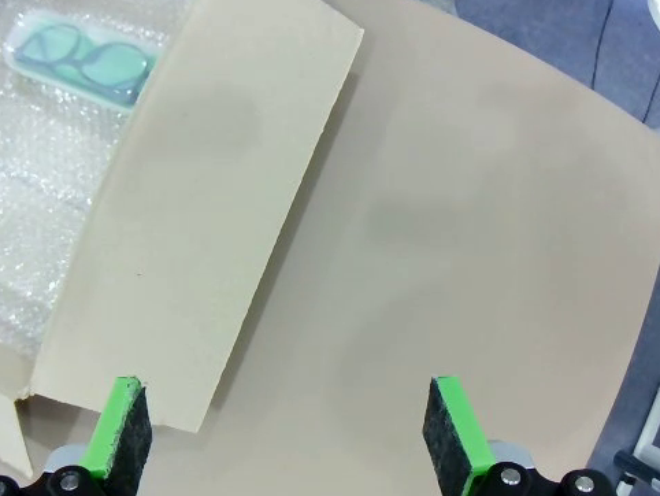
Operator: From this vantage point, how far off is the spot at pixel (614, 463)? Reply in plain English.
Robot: 49.8 inches from the camera.
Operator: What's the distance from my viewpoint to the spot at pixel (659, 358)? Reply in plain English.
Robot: Looks like 50.9 inches.
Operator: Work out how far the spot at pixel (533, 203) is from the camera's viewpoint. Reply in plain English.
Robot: The depth is 16.0 inches.
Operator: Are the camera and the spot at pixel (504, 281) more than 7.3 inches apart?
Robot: yes
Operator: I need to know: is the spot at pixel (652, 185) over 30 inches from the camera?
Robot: no
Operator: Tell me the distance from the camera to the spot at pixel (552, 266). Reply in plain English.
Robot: The camera is 15.9 inches from the spot at pixel (552, 266).
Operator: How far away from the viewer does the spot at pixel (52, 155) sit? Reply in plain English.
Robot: Estimated at 14.9 inches.
